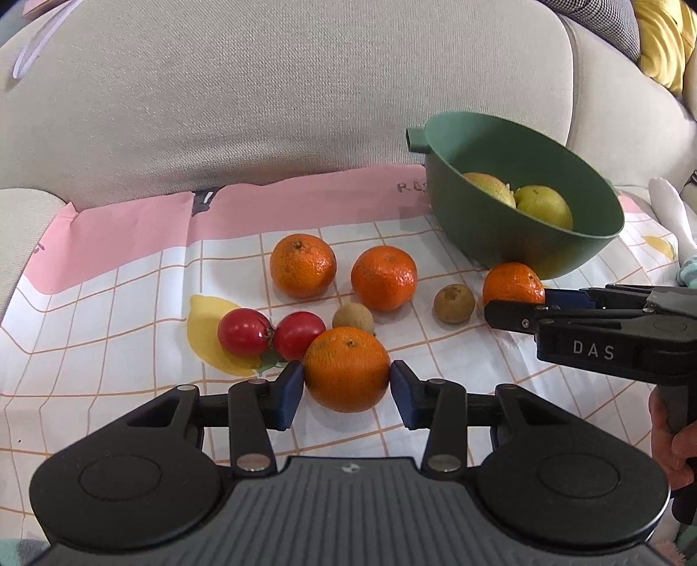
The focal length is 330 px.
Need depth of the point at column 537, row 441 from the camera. 2.4 inches.
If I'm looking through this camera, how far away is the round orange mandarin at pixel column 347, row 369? 5.4 inches.
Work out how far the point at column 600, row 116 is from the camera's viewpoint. 15.5 inches.
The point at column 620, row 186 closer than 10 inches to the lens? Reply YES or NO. NO.
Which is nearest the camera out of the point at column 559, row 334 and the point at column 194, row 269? The point at column 559, row 334.
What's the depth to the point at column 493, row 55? 12.3 inches.
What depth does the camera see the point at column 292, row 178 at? 13.9 inches.
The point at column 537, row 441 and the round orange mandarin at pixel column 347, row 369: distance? 3.5 inches.
